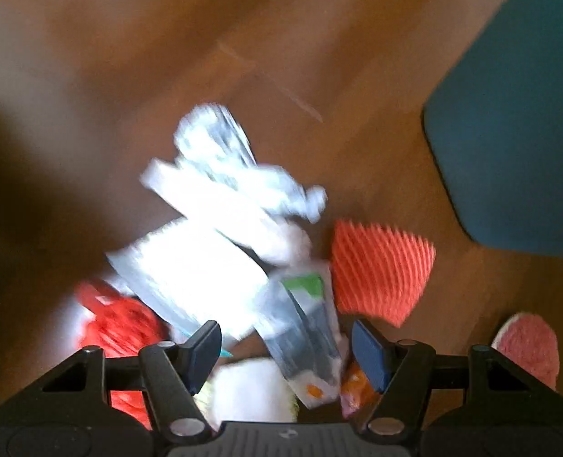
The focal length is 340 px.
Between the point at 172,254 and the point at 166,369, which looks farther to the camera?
the point at 172,254

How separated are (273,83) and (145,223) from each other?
17.4 centimetres

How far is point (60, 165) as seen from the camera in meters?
0.248

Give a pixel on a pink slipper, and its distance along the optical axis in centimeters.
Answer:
[529, 347], 30.7 centimeters

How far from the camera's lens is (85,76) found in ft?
0.860

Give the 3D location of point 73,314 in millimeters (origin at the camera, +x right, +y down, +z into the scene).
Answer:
(-173, 68, 236)

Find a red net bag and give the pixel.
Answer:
(121, 324)

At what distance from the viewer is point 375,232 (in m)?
0.300

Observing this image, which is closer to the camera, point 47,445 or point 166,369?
point 47,445

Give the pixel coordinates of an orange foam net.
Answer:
(379, 272)

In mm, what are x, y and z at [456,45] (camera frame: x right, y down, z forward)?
(242, -265, 380)

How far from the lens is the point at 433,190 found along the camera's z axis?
328mm

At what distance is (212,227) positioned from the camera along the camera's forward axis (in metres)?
0.269

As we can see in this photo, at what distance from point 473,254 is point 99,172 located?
1.259ft

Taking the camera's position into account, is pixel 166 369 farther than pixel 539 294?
No

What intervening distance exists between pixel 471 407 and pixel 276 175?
0.819 feet

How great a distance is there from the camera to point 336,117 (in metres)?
0.313

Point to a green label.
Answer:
(308, 286)

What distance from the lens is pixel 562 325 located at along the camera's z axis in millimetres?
371

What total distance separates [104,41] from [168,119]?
0.124 m

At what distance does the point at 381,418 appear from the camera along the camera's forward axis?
0.059 metres
